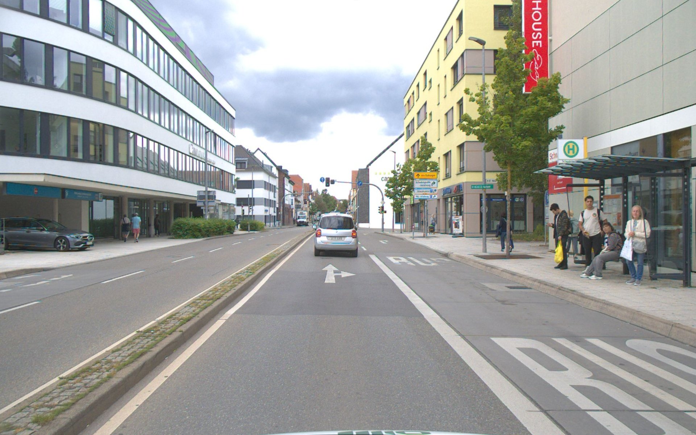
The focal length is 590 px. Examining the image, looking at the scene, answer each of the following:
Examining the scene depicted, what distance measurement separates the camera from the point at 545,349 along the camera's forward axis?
6.88 meters

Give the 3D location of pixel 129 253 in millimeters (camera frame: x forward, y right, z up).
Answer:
(26315, -10067, -1715)

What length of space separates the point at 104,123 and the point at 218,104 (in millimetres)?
33442

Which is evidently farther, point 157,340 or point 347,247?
point 347,247

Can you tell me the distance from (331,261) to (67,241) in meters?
13.6

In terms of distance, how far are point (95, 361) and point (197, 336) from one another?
1.48 meters

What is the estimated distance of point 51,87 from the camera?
107 feet

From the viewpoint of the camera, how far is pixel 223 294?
10213mm

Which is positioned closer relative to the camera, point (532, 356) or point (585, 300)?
point (532, 356)

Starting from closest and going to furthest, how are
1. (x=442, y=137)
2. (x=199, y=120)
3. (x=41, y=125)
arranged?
(x=41, y=125) < (x=442, y=137) < (x=199, y=120)

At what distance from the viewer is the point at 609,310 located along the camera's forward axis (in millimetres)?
9630

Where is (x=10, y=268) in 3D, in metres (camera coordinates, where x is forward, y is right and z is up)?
(18.66, -10.94, -1.64)

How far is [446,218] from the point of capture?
47.4 metres

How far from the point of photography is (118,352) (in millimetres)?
5972

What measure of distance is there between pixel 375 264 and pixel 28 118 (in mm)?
26047

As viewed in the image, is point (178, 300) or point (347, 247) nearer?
point (178, 300)

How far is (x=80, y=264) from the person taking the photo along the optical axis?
2043cm

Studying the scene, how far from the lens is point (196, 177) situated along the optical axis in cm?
5778

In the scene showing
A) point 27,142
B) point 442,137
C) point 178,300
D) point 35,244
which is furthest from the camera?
point 442,137

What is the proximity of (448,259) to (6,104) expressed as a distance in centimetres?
2441

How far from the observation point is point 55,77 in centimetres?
3373

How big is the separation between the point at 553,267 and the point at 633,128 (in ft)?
15.8

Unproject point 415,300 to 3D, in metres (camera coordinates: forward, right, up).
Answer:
(10.81, 1.14, -1.52)
